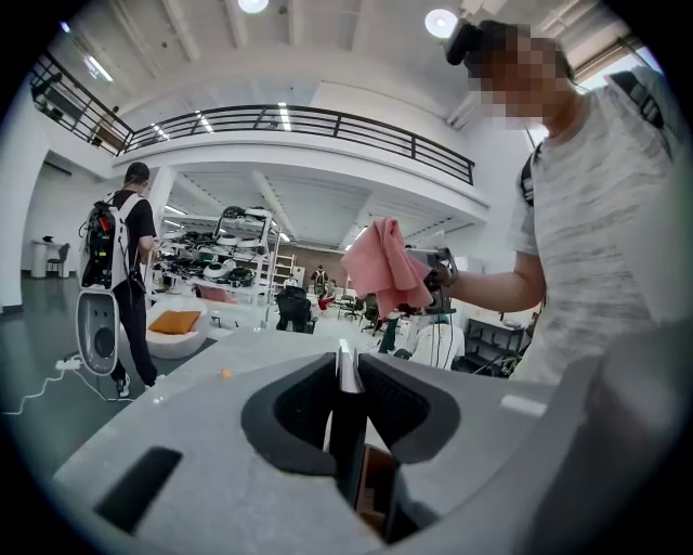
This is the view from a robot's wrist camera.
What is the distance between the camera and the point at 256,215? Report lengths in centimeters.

190.8 centimeters, roughly.

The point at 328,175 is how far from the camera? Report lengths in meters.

Around 1.996 meters.

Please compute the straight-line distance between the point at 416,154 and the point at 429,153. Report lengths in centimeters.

roughly 31.7 centimeters

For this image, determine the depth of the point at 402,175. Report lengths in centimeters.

Close to 206.9 centimeters.

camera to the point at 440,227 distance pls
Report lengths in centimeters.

353.0 centimeters or so.

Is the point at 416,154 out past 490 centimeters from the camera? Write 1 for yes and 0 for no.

0

